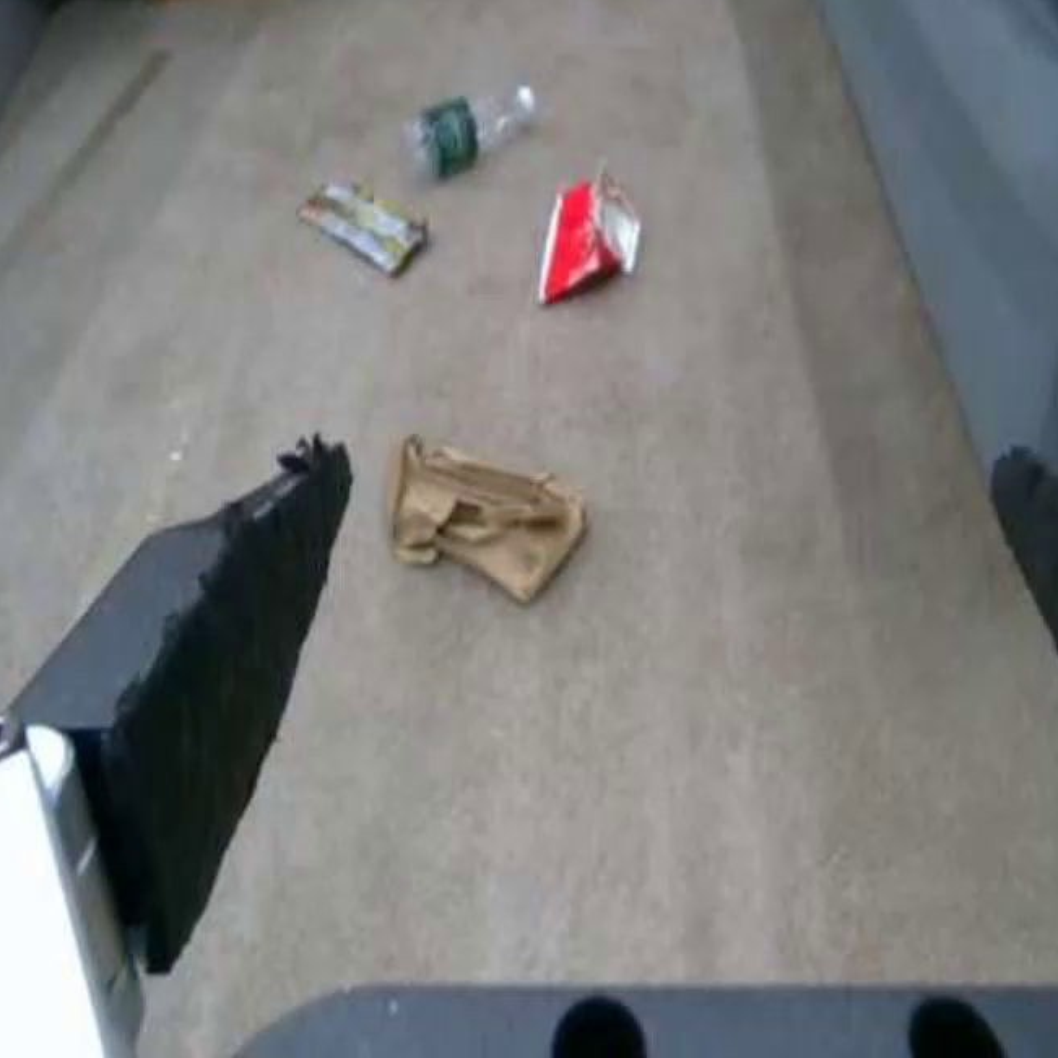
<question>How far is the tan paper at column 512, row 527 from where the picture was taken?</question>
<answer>~24.4 in</answer>
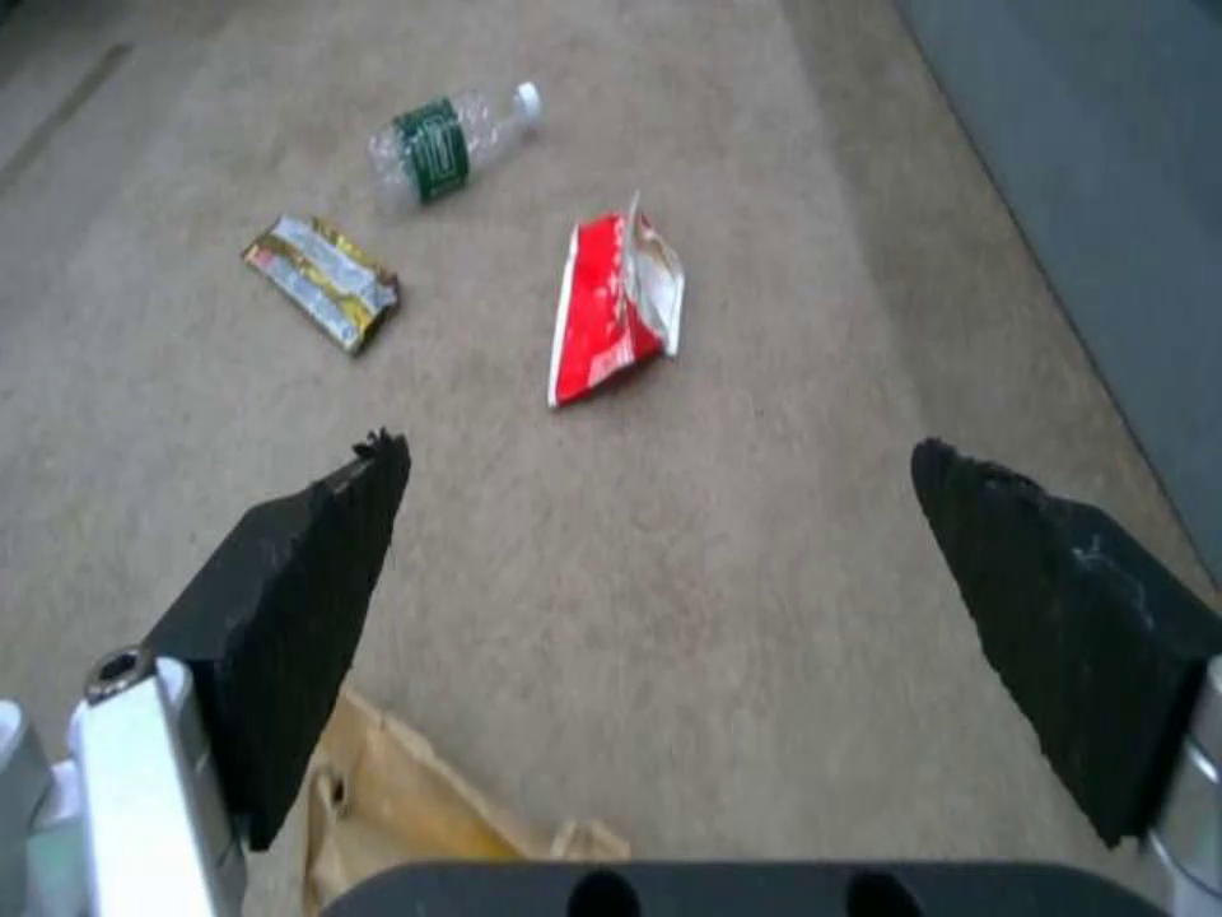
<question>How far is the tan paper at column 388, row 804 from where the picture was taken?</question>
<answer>~11.2 in</answer>
